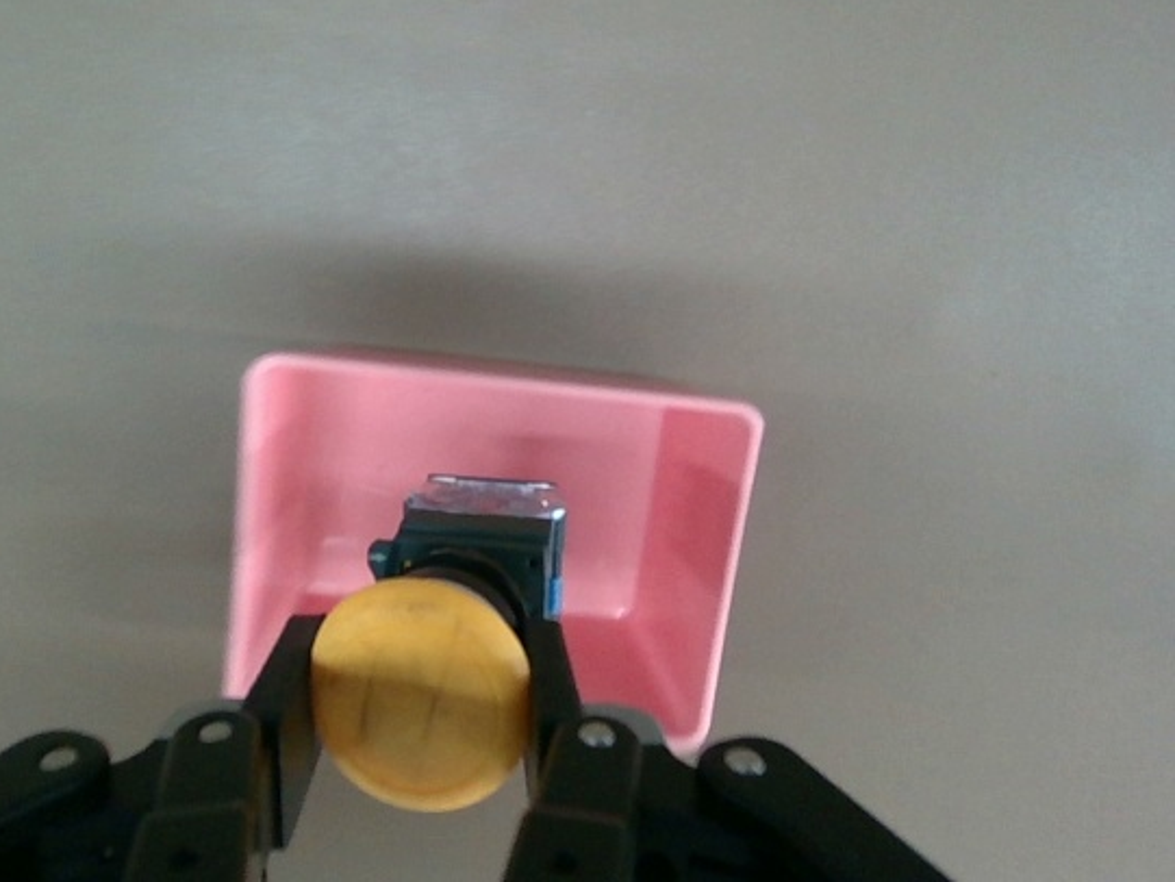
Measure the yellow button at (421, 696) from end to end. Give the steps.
Physical size ~ 3.6 cm
Edges: (421, 578), (421, 809)
Size in the image = 809 - 578 = 231 px
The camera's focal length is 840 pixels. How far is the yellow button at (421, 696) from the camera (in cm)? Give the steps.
Depth = focal length * physical size / size in the image = 840 * 3.6 / 231 = 13.1 cm
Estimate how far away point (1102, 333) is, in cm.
31.3
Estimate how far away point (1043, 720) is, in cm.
33.8
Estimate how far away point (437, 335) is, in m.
0.30
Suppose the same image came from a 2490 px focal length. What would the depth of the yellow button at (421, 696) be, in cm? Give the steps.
Depth = focal length * physical size / size in the image = 2490 * 3.6 / 231 = 38.8 cm
